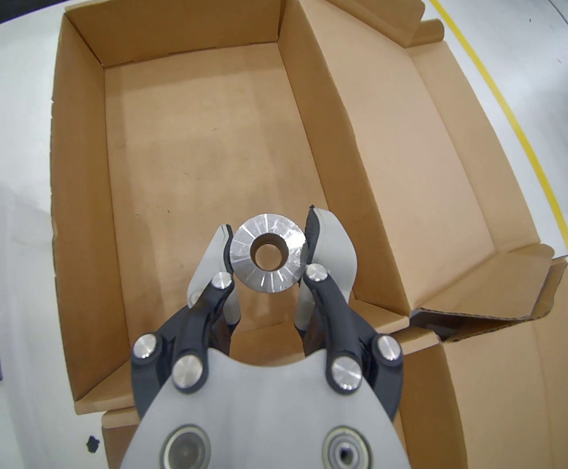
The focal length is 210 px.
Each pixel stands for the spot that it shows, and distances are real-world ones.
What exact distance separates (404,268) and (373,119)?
0.398 feet

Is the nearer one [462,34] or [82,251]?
[82,251]

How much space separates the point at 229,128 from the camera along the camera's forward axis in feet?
0.725

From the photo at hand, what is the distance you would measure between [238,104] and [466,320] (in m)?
0.273

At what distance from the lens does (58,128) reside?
0.146 m

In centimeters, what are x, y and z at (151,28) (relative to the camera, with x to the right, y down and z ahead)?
(-12.9, -20.0, 19.9)

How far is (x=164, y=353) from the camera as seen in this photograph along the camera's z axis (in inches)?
2.71

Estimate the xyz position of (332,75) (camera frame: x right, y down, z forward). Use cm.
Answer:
(4.4, -12.1, 16.6)

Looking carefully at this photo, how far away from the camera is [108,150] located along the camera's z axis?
0.205 m

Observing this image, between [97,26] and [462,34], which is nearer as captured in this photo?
[97,26]

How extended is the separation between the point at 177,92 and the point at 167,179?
101mm

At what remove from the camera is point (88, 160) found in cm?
17.3

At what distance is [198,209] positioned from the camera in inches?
7.97

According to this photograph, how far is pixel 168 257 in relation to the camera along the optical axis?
0.191m

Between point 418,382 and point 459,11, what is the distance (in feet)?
7.432

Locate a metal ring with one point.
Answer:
(290, 242)

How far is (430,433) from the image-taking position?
0.149 meters

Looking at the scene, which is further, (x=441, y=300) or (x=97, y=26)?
(x=97, y=26)
